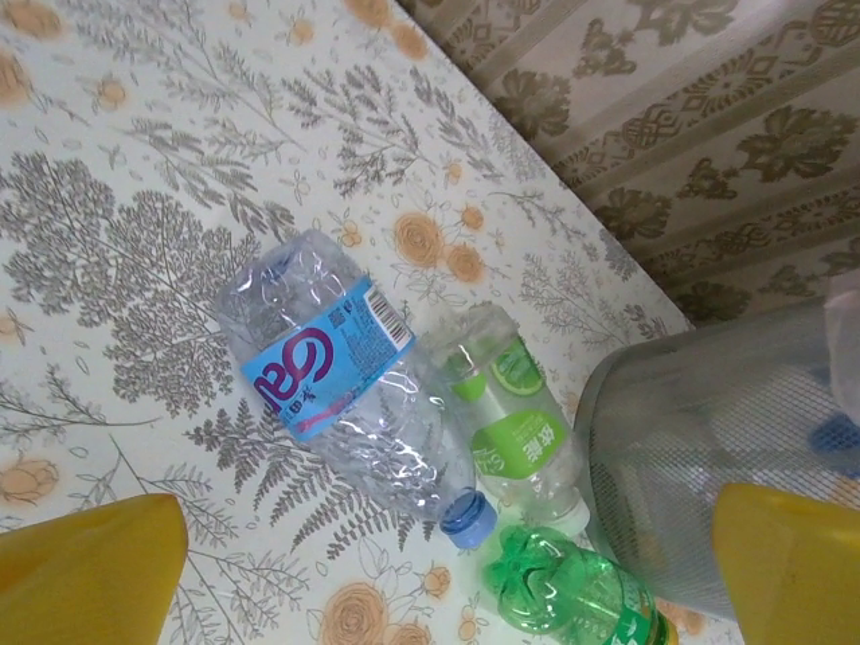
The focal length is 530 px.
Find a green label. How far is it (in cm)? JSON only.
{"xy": [512, 449], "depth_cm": 30.8}
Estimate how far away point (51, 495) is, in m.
0.224
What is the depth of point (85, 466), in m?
0.232
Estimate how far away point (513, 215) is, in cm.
42.5
